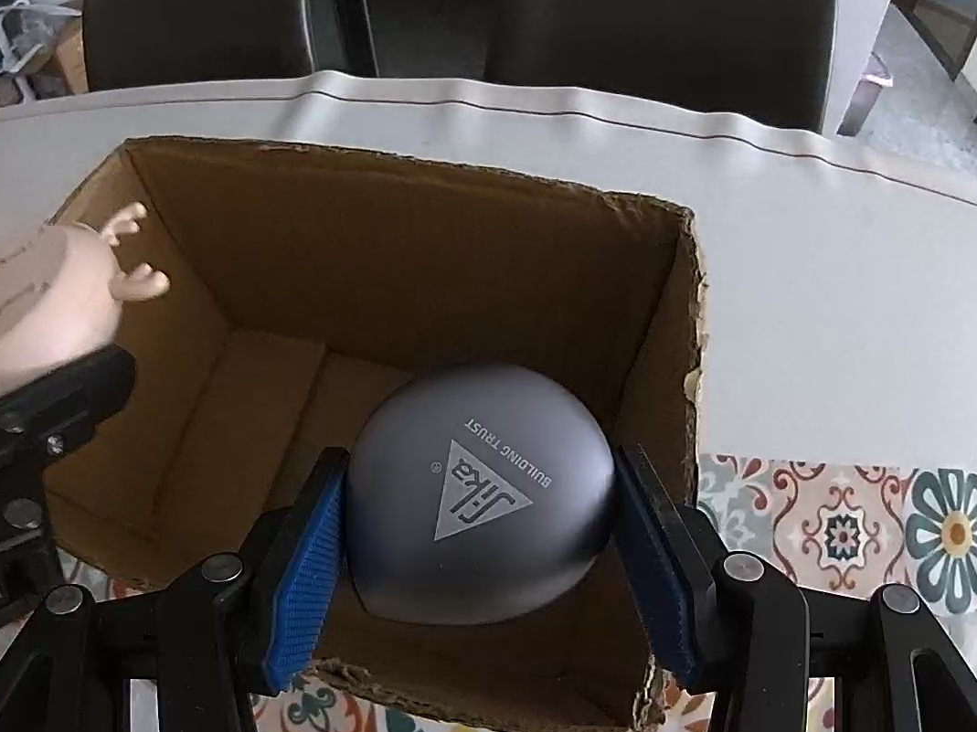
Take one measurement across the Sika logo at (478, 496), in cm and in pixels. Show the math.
Actual size ≈ 1.6 cm
Edge pixels: (442, 490), (531, 505)
Size in the image = √((531 - 442)² + (505 - 490)²) = 90 px
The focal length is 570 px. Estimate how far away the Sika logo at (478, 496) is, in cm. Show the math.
Distance from the camera = focal length × actual size / size in the image = 570 × 1.6 / 90 = 10.1 cm
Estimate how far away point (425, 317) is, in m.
0.243
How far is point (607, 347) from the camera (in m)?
0.224
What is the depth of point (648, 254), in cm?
17.3
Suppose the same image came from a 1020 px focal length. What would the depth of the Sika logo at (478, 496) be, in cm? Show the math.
Distance from the camera = focal length × actual size / size in the image = 1020 × 1.6 / 90 = 18.1 cm
